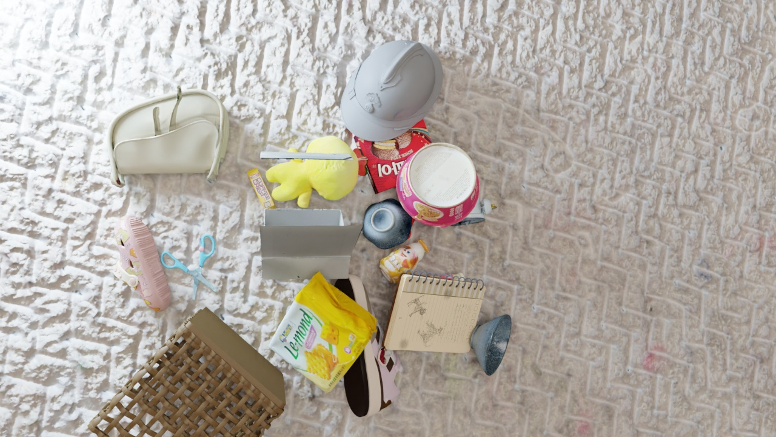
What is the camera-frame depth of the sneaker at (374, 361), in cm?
115.5
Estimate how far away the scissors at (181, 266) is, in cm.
112.3
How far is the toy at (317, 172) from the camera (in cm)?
114.9
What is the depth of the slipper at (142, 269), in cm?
107.0
